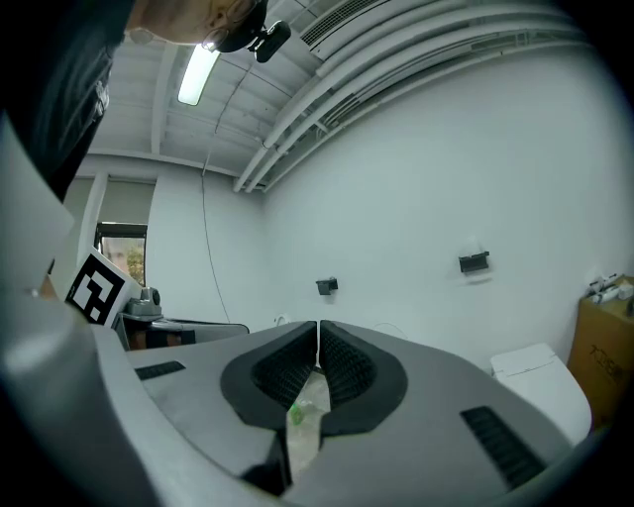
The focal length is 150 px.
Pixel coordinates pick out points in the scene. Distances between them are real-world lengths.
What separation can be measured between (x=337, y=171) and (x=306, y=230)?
2.213 ft

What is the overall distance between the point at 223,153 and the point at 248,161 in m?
0.37

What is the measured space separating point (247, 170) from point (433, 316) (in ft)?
7.68

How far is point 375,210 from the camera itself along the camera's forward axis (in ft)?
3.61

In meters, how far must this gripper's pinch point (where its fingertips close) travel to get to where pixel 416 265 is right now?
1.04

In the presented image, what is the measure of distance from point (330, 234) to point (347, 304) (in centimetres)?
65.6

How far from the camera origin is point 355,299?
1.22 m

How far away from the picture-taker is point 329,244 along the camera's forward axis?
1.41 meters

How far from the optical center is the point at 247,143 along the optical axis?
1600 millimetres

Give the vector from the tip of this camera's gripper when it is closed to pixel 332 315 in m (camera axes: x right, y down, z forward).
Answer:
(0.142, 0.569, 1.269)

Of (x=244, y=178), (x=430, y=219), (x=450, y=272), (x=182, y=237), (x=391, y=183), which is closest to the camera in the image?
(x=450, y=272)

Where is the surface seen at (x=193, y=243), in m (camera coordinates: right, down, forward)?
(-1.510, -0.091, 1.524)

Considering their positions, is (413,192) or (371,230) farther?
(371,230)

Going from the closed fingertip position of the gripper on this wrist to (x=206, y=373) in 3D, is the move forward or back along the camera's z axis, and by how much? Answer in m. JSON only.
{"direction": "back", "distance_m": 0.064}

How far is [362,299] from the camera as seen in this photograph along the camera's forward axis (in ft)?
3.86

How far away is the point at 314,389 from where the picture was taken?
1231mm

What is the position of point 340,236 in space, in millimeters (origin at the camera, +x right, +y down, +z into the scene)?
(196, -129, 1324)

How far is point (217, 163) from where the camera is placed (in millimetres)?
1688

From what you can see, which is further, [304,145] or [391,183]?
[304,145]

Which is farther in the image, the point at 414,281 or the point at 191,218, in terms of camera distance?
the point at 191,218

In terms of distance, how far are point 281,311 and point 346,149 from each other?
6.763ft

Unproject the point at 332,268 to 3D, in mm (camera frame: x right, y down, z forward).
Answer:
(131, 169, 1381)

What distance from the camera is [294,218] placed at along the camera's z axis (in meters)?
1.75

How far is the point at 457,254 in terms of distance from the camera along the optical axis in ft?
2.41

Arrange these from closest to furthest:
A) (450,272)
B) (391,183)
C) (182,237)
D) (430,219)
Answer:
(450,272) < (430,219) < (391,183) < (182,237)

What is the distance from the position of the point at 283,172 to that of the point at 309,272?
4.326 ft

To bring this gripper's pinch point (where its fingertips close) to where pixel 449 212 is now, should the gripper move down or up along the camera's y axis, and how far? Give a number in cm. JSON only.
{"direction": "up", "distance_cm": 29.4}
